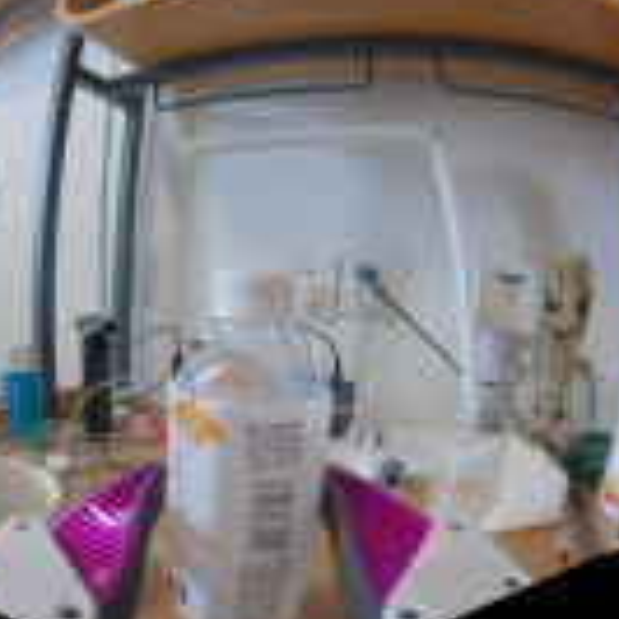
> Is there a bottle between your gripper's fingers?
Yes, a bottle is between the gripper's two fingers.
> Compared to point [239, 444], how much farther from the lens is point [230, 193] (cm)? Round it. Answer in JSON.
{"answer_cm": 47}
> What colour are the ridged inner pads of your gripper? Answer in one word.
Purple
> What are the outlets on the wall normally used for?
Supplying power to electrical devices
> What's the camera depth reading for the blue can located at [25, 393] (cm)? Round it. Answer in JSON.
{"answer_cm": 35}
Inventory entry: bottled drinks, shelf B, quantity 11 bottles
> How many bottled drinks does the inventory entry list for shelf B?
The entry lists 11 bottles on shelf B.
